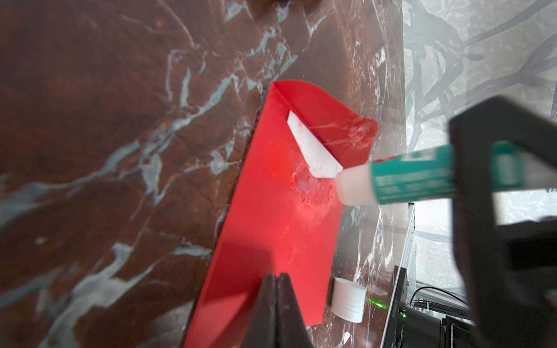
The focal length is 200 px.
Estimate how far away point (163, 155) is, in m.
0.061
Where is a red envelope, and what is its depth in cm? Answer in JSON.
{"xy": [279, 233], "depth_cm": 10.2}
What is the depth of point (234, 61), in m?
0.081
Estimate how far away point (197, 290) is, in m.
0.071
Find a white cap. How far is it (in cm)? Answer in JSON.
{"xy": [349, 293], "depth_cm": 14.7}
